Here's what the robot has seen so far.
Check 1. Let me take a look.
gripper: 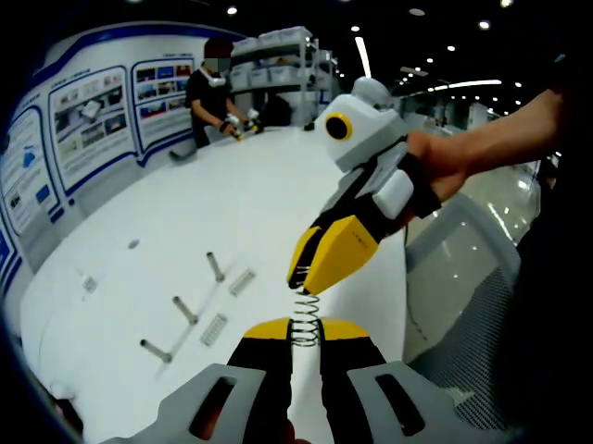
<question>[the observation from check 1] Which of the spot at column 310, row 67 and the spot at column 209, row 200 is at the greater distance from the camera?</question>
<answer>the spot at column 310, row 67</answer>
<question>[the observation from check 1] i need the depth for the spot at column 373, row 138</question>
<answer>about 14.4 centimeters</answer>
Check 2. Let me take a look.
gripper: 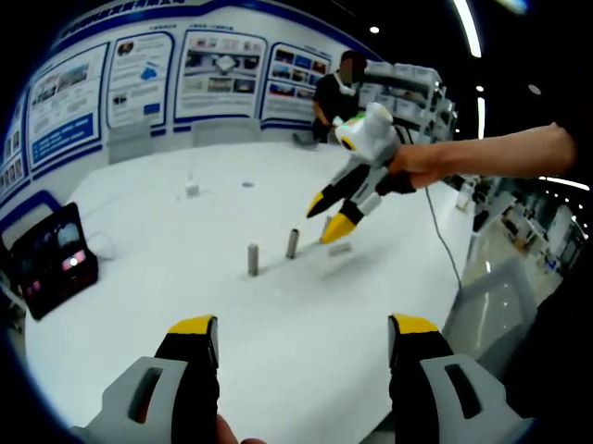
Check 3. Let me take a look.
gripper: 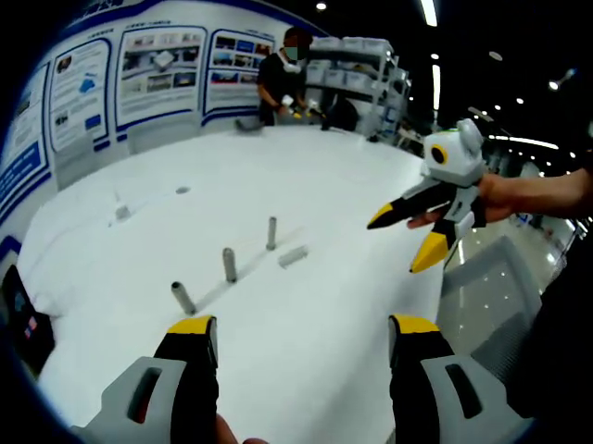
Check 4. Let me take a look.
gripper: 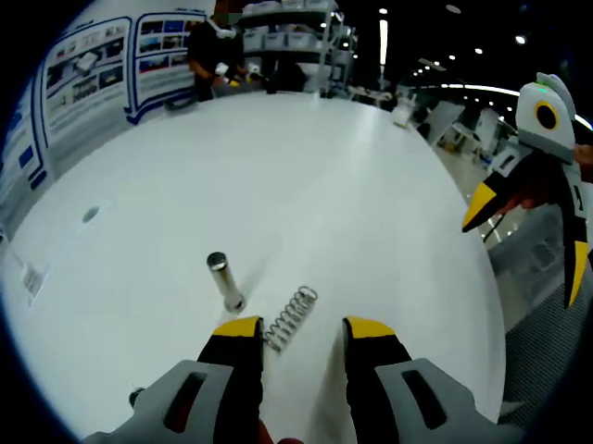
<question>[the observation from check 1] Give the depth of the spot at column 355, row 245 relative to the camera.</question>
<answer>about 10.8 centimeters</answer>
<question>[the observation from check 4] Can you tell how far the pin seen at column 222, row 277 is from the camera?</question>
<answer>about 10.0 centimeters</answer>
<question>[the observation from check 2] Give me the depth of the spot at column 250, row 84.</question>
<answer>about 172.5 centimeters</answer>
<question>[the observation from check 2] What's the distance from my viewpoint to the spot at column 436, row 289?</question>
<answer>about 32.0 centimeters</answer>
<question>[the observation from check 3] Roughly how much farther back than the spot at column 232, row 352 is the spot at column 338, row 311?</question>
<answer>about 6.3 centimeters</answer>
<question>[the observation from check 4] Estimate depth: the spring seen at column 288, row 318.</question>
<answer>about 13.1 centimeters</answer>
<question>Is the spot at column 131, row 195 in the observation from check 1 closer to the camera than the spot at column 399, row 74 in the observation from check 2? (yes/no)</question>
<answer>yes</answer>
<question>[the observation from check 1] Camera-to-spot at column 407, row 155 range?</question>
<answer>about 12.7 centimeters</answer>
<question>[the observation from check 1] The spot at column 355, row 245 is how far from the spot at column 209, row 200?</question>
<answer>about 51.9 centimeters</answer>
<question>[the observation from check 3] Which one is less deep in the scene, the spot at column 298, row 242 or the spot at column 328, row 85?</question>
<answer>the spot at column 298, row 242</answer>
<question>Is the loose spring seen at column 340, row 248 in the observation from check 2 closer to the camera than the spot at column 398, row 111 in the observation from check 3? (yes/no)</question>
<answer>yes</answer>
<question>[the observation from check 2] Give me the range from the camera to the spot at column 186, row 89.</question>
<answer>about 134.8 centimeters</answer>
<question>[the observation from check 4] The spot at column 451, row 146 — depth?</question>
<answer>about 369.6 centimeters</answer>
